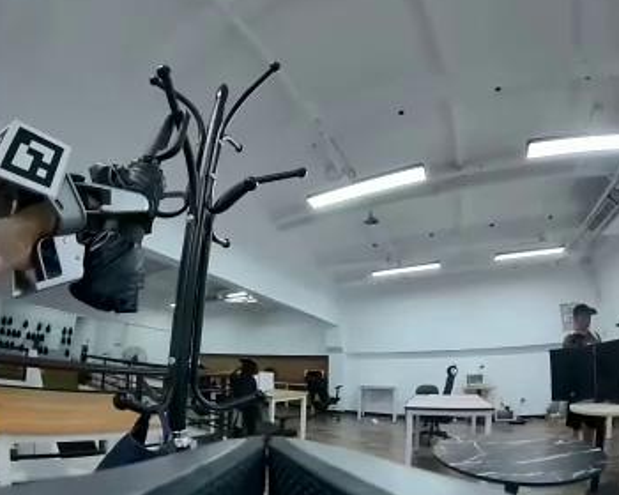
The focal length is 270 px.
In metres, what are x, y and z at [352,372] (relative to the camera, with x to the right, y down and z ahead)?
(1.055, 2.788, 5.671)

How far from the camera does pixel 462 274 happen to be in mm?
5713

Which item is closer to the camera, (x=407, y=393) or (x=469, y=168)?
(x=469, y=168)

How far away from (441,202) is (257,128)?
9.578ft

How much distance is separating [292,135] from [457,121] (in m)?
1.945

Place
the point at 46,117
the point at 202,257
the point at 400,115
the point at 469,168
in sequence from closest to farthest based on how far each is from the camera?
1. the point at 202,257
2. the point at 46,117
3. the point at 400,115
4. the point at 469,168

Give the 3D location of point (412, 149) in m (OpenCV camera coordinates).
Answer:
(1.336, -1.280, 3.432)

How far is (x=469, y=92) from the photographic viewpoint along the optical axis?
2.647 metres

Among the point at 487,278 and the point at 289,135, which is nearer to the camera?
the point at 289,135

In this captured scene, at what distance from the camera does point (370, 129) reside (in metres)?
3.212

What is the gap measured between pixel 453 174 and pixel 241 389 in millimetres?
3801

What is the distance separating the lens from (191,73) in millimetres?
2504

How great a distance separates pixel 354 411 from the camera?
17.261ft

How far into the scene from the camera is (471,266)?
17.860 ft

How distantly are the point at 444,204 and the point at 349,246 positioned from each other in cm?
195.8

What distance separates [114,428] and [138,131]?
10.296 feet

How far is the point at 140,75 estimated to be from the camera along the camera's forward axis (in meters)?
2.402

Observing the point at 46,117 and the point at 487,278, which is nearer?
the point at 46,117

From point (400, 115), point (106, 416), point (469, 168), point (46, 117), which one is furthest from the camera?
point (469, 168)

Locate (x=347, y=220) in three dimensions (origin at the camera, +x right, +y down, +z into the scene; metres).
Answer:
(0.641, -0.466, 4.602)

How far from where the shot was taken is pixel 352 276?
6.370 metres

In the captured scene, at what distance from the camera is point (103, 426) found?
843 mm

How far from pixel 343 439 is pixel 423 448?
3.936 feet
